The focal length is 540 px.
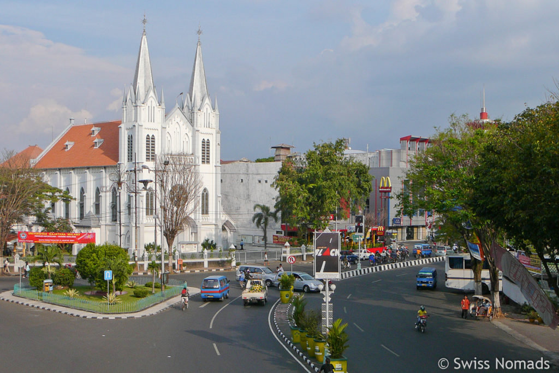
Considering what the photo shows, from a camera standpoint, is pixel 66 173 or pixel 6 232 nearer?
pixel 6 232

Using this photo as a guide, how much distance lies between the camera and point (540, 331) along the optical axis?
2273 centimetres

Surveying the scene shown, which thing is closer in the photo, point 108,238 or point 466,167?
point 466,167

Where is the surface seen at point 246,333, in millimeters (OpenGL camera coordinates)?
(-1307, -5812, -21516)

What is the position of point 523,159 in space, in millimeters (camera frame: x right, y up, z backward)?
(7237, 794, -16141)

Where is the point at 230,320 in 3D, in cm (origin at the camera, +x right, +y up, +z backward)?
(-221, -606, -2464)

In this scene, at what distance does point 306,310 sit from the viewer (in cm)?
2634

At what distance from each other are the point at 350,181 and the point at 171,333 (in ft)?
127

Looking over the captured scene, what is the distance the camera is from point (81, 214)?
66750mm

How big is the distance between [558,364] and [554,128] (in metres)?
7.48

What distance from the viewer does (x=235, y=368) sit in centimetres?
1609

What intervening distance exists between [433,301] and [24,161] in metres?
38.9

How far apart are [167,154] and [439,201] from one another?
32.6 m

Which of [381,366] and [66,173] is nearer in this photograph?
[381,366]

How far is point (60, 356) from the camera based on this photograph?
1738cm

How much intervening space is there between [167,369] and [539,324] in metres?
17.2

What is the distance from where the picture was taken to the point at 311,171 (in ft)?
179

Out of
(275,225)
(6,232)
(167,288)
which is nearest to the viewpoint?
(167,288)

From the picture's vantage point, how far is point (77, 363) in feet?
54.4

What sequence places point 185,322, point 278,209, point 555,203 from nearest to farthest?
point 555,203 → point 185,322 → point 278,209

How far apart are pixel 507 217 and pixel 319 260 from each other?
599cm

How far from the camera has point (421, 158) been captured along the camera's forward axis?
34.5 m

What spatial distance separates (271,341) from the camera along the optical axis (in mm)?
20047
